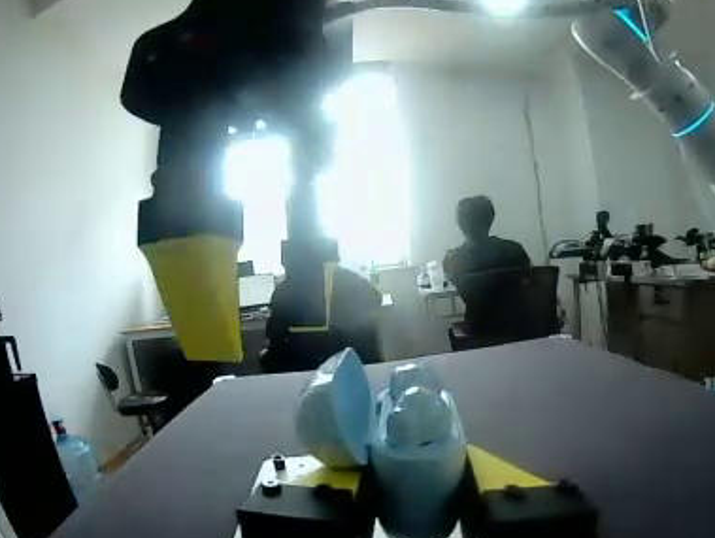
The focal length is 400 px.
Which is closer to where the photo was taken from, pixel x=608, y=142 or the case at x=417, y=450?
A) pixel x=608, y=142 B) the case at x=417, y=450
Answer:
B
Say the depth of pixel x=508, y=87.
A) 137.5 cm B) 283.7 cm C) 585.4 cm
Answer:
B
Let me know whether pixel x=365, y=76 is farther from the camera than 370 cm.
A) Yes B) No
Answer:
B
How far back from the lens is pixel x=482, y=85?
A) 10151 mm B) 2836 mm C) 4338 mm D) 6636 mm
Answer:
B
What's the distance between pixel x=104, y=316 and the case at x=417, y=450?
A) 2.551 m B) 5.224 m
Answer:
A
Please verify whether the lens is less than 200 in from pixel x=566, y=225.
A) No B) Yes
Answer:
B
